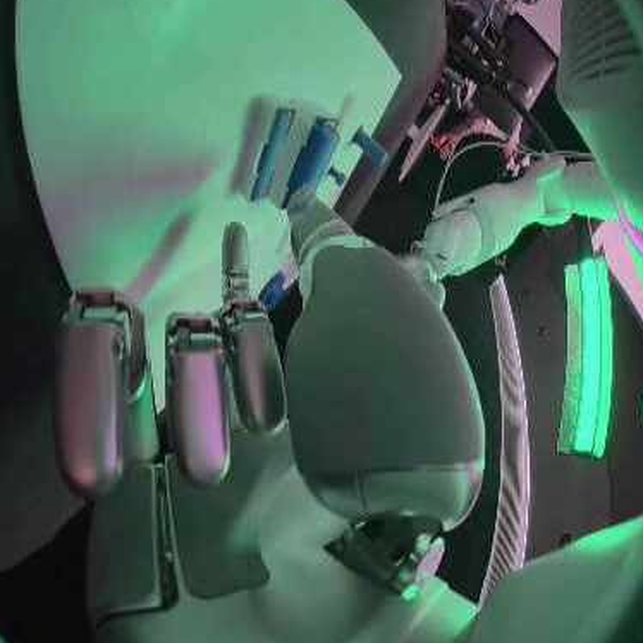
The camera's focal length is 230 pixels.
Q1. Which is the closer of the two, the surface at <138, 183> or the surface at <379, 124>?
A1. the surface at <138, 183>

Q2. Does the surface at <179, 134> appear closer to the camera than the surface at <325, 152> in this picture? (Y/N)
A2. Y

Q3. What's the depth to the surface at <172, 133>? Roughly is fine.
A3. 7 centimetres

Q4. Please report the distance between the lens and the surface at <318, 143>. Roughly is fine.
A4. 13 centimetres

